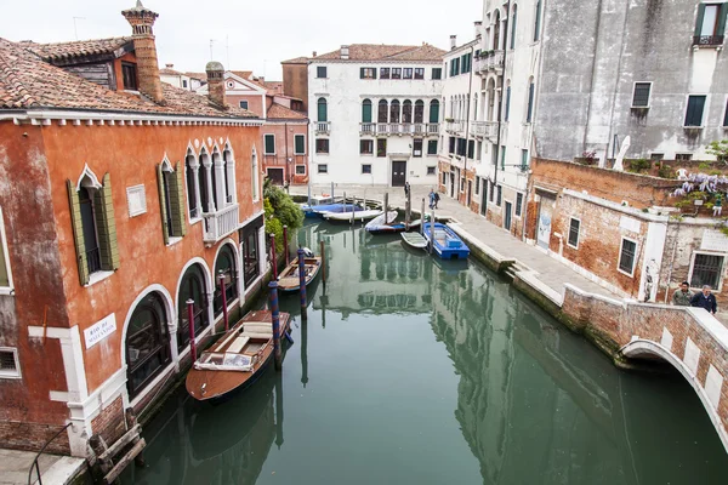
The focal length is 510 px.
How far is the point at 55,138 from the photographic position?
18.6 ft

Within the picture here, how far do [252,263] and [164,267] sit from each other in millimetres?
5254

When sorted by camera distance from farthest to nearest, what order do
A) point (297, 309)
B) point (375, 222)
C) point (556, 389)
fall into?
point (375, 222) → point (297, 309) → point (556, 389)

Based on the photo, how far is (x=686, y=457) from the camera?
25.8 feet

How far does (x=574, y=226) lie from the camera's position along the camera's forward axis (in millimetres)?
14188

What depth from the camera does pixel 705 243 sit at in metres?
10.5

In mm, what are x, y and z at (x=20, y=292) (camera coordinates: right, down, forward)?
(-4044, 592, 6031)

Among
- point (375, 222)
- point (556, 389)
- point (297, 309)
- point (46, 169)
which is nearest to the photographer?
point (46, 169)

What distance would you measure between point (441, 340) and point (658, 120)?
32.2 feet

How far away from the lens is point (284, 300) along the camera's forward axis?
14383 mm

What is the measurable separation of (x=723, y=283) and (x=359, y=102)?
22123 millimetres

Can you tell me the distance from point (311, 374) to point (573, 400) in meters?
5.10

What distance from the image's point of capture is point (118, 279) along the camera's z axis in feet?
23.0

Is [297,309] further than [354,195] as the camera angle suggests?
No

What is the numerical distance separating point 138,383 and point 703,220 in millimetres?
10943

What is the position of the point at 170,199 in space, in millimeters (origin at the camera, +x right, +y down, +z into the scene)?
(-3239, -721, 8586)

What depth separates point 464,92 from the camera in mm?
24750

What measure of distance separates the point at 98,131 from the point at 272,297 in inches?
177

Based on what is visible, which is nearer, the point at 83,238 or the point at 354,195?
the point at 83,238

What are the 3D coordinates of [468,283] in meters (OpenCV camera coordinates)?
(3.36, 1.30, 16.42)

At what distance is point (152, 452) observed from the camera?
7812 millimetres

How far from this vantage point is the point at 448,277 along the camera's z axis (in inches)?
674

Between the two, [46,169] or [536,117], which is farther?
[536,117]
